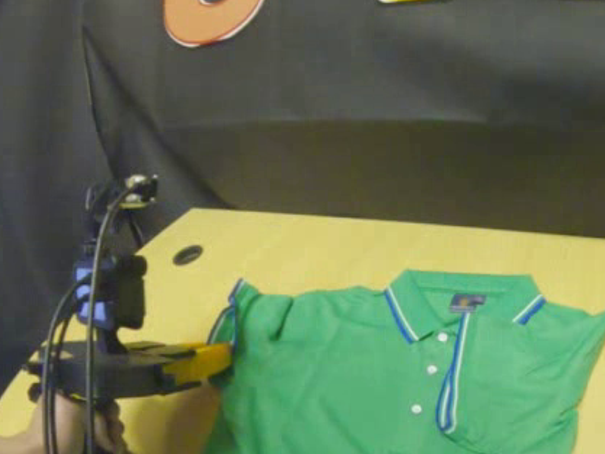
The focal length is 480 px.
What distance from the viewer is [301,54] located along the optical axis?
602 mm

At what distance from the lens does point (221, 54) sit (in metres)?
0.68

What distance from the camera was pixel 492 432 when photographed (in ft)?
1.02

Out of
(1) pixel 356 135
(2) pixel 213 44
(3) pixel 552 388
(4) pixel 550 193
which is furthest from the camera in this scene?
(2) pixel 213 44

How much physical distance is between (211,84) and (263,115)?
4.98 inches

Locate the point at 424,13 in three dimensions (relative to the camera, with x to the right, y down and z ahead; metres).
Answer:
(0.109, -0.278, 0.477)

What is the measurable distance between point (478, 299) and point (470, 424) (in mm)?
183

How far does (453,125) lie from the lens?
1.715 feet

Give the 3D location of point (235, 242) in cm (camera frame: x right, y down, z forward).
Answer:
(-11.0, 2.6, 75.1)

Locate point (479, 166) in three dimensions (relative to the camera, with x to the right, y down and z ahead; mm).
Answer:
(213, -87, 539)

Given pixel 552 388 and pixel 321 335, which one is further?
pixel 321 335

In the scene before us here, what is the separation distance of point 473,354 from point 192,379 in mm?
272

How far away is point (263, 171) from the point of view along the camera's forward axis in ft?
2.49

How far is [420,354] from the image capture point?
422mm

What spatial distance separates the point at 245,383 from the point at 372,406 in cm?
14.1

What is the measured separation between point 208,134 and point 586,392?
2.310ft

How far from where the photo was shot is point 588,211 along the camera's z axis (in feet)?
1.62

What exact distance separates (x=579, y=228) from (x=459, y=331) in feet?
0.82

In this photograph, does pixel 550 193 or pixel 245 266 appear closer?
pixel 550 193

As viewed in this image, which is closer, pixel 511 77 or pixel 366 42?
pixel 511 77

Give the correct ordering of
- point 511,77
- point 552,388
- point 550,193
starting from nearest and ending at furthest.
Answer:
point 552,388 < point 511,77 < point 550,193

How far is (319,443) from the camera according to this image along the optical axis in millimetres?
356

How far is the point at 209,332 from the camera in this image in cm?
55.4
